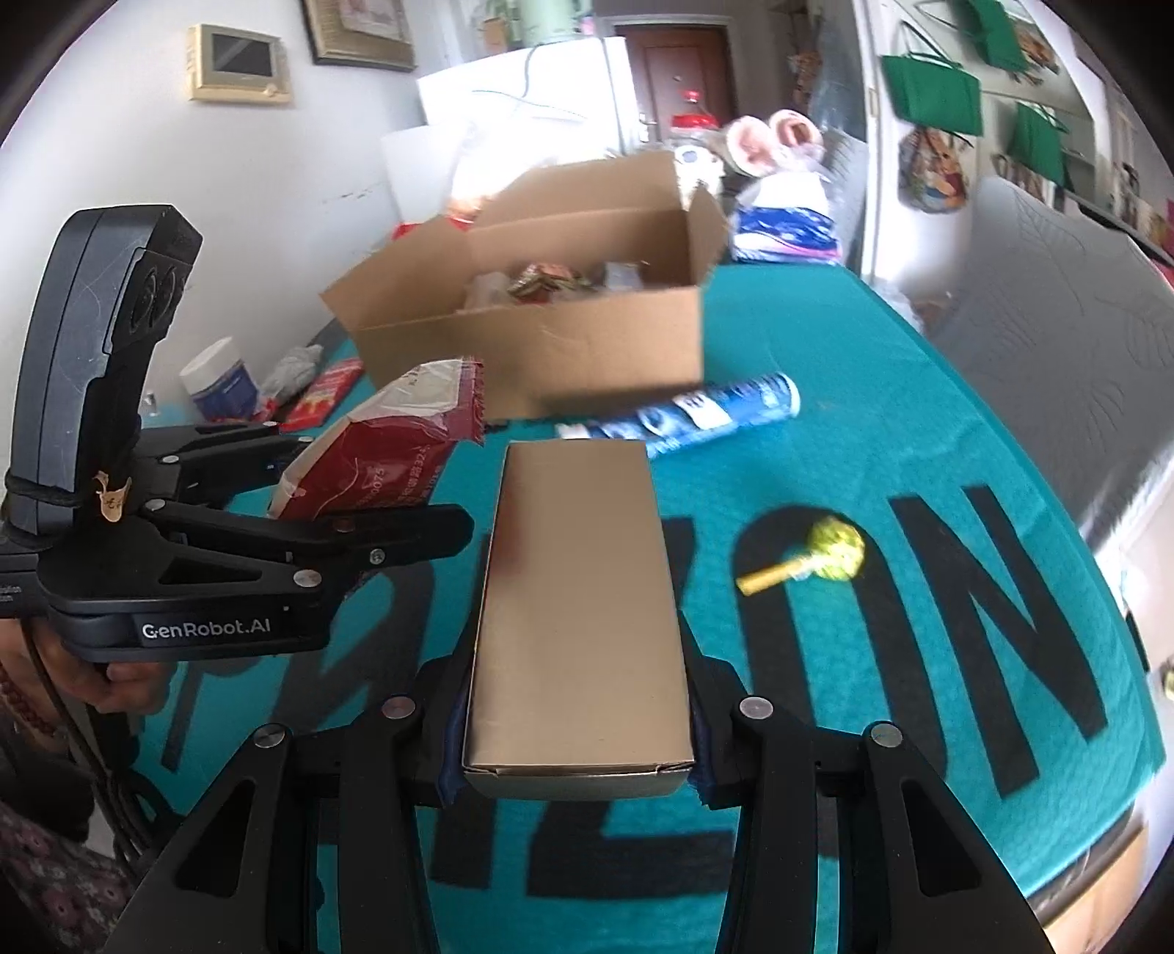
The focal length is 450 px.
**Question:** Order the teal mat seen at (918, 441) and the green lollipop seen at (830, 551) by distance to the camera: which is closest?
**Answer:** the green lollipop

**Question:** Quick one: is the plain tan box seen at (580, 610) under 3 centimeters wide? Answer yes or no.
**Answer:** no

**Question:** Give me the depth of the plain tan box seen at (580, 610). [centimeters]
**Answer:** roughly 9.6 centimeters

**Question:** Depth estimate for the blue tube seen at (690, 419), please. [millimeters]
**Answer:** roughly 238 millimeters

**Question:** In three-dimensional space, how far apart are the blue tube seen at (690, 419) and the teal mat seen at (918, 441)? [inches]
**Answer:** roughly 6.3 inches

